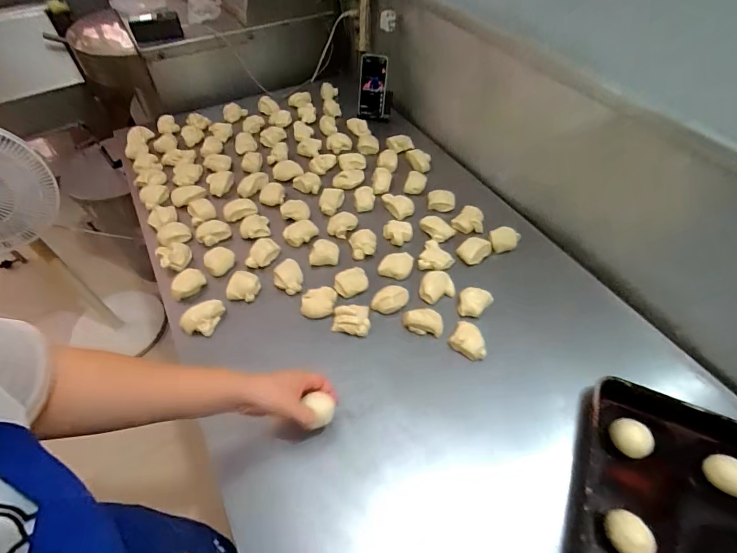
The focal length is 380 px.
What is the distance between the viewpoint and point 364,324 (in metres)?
0.699

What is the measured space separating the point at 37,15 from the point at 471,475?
224.6cm

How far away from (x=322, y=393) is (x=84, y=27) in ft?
8.254

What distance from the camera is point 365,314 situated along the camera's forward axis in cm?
70.5

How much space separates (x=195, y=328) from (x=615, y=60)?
1259 mm

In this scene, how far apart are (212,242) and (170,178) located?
288 mm

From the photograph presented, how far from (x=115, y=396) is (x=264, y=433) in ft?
0.877

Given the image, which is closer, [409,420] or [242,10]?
[409,420]

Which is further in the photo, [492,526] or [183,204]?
[183,204]

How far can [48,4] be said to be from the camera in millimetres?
1590

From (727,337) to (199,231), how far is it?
104.0 cm

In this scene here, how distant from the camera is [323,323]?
2.408 feet

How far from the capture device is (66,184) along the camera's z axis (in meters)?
1.395

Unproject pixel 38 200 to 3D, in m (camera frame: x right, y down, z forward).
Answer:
(-0.906, -0.209, 1.053)

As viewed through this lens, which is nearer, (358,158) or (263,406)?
(263,406)

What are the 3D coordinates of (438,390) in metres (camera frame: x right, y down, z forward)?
(0.119, 0.194, 0.652)

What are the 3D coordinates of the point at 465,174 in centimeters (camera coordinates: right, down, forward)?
(25.0, -26.4, 99.3)

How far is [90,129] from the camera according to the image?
1.725 metres

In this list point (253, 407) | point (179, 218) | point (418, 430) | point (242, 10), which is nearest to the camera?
point (253, 407)

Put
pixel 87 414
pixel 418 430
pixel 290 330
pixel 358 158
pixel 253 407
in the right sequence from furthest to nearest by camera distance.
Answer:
pixel 358 158
pixel 290 330
pixel 418 430
pixel 253 407
pixel 87 414

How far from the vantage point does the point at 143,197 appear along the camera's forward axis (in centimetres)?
95.6

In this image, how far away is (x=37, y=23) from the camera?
1.548 meters

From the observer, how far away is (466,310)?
2.366 ft
